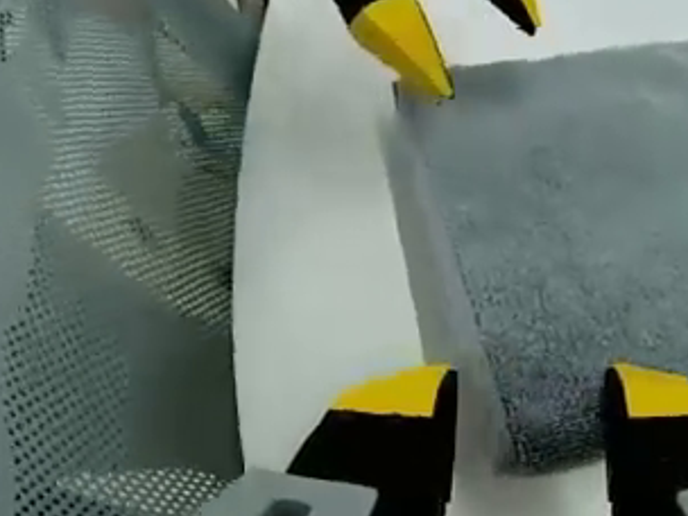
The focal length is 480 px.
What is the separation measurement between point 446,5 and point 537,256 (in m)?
0.207

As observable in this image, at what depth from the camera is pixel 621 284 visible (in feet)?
0.513

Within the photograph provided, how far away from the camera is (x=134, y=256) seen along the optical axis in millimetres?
186

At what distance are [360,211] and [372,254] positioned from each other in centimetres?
2.3

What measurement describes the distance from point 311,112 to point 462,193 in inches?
4.00

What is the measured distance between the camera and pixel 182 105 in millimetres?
240

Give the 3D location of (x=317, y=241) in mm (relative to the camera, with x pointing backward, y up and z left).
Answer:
(-205, 7, 11)

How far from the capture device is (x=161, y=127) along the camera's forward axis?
8.81 inches

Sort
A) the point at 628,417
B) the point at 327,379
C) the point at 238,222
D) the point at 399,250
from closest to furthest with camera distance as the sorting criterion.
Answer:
the point at 628,417 → the point at 327,379 → the point at 399,250 → the point at 238,222

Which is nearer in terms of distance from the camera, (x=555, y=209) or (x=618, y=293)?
(x=618, y=293)

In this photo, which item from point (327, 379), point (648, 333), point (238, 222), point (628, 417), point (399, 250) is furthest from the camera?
point (238, 222)

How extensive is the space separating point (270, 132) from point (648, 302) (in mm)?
199

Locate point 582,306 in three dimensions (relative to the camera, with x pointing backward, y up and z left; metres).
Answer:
(-0.157, -0.020, -0.084)

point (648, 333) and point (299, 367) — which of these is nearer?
point (648, 333)

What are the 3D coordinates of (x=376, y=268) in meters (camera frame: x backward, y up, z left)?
(-0.192, -0.004, -0.013)

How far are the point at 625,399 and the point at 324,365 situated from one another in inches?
4.34

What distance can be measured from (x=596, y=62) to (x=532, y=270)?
0.468 ft

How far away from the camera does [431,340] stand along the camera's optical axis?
17.0 centimetres

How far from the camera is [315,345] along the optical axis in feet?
0.594

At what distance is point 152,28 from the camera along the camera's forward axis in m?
0.234

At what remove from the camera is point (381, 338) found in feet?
0.578

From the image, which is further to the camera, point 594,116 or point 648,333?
point 594,116

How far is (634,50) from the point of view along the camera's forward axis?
22.2 centimetres
